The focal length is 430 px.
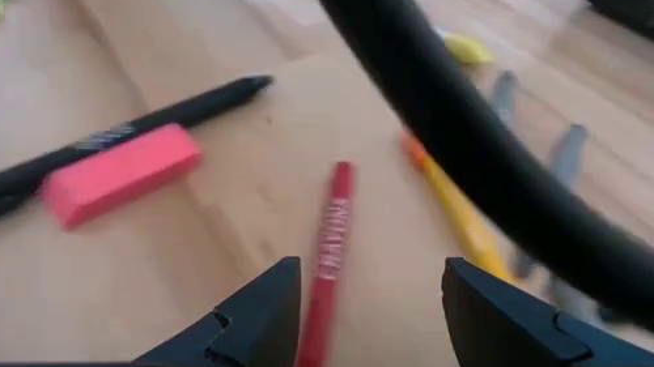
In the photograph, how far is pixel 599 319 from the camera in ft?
0.405

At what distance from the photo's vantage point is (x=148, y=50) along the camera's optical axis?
0.677 ft

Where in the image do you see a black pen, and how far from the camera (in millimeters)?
[77, 146], 148 millimeters

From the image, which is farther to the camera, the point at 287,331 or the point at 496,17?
the point at 496,17

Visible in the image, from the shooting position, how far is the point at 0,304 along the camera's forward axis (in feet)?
0.382

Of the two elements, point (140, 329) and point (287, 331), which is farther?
point (140, 329)

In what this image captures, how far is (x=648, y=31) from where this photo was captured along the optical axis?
255mm

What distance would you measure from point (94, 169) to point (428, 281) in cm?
11.5

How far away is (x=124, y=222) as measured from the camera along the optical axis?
0.138 m

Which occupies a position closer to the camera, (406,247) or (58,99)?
(406,247)

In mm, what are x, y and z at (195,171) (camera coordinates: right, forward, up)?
(-47, 155, 4)

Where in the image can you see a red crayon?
(330, 267)

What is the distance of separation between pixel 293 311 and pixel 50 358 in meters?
0.067

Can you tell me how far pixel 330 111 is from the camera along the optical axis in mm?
185

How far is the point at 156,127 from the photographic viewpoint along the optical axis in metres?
0.160

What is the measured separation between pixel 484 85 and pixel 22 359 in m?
0.207

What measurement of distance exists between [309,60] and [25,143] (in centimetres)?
12.4

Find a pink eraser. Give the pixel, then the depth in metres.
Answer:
(119, 171), 0.144 metres

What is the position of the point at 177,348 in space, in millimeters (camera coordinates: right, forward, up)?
(-22, 61, -24)

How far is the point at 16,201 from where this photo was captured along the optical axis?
0.451 feet
